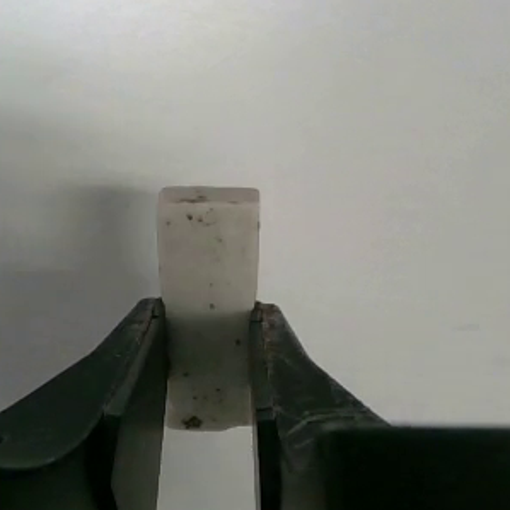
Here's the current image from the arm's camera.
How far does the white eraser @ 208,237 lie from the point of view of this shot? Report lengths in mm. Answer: 132
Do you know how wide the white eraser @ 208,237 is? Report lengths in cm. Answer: 1.8
